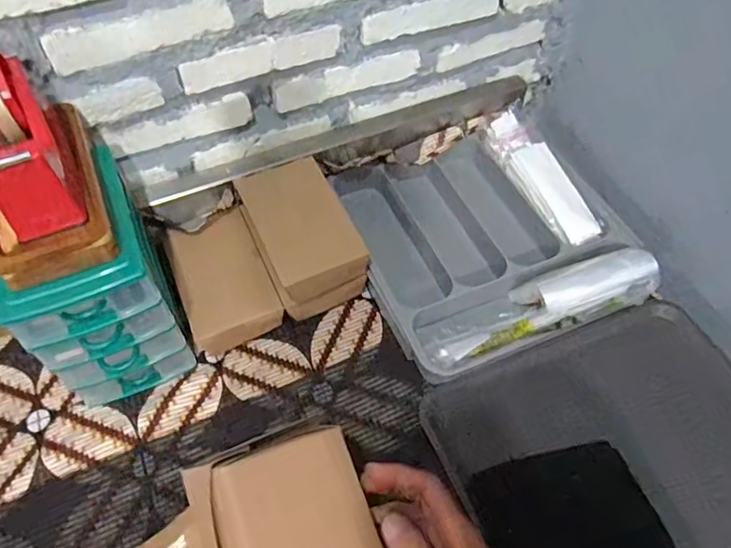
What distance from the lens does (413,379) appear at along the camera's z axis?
0.67 metres

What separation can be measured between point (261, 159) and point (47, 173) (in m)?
0.33

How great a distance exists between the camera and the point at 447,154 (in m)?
0.84

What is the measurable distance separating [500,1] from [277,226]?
41.4 cm

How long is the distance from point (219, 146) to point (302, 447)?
47.5 centimetres

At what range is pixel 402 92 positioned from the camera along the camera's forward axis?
798 mm

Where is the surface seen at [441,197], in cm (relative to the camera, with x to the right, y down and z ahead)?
(10.9, -11.0, 82.1)

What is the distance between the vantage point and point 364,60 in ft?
2.38

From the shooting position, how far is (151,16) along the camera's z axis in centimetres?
57.5

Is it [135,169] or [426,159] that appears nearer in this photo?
[135,169]

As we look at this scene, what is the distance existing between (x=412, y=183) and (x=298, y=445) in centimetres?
53.9

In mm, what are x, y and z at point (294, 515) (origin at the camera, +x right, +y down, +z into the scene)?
(-45, 154, 359)

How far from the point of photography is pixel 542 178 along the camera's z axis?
2.511ft

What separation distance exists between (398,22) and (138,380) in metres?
0.53

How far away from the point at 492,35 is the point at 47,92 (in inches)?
21.88

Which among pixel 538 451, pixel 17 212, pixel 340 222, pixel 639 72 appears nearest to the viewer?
pixel 17 212

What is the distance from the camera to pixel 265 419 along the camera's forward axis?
650 mm

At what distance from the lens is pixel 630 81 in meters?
0.80

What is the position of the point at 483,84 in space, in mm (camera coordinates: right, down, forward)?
(173, -280, 842)

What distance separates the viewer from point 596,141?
0.87m

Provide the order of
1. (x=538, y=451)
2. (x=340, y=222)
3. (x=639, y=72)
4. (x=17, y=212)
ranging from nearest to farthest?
(x=17, y=212) → (x=538, y=451) → (x=340, y=222) → (x=639, y=72)

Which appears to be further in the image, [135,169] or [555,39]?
[555,39]

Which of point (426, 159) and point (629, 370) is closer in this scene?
point (629, 370)
